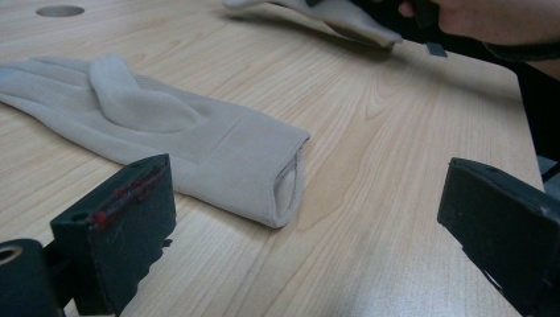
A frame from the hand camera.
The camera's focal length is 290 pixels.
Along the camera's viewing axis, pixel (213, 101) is 0.22 m out.
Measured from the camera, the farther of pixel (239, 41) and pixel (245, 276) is pixel (239, 41).
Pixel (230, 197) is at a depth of 0.15 m.
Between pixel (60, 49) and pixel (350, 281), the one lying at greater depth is pixel (60, 49).
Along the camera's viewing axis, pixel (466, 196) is 0.08 m out.
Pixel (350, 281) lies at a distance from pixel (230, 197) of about 0.07 m.
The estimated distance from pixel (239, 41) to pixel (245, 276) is 0.28 m.
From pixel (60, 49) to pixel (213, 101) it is 0.18 m.
